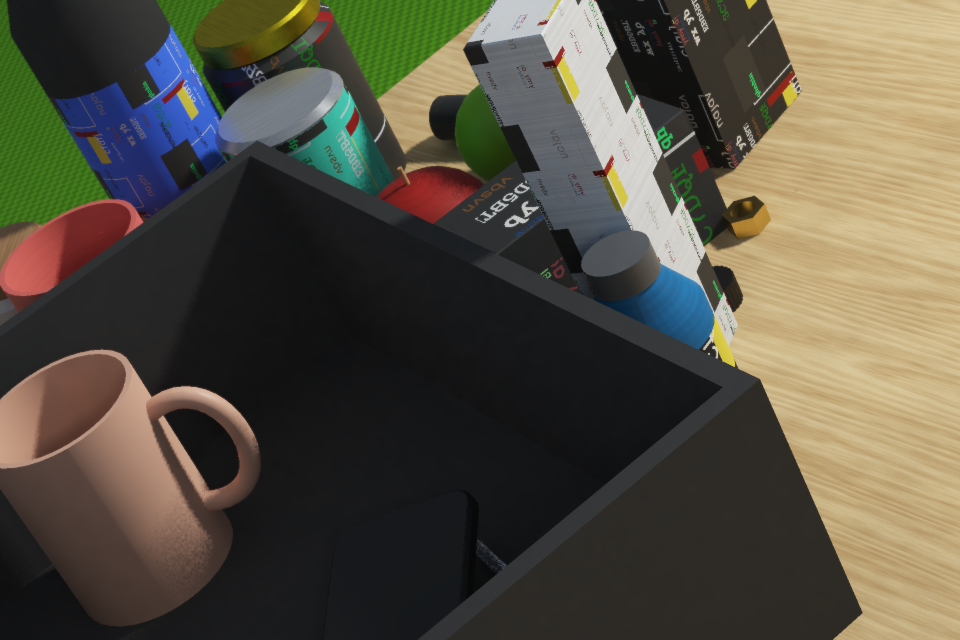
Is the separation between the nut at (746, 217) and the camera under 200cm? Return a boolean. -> True
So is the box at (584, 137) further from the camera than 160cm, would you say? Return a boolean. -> False
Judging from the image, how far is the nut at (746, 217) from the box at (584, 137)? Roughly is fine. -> 18cm.
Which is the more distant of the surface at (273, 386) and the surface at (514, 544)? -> The surface at (273, 386).
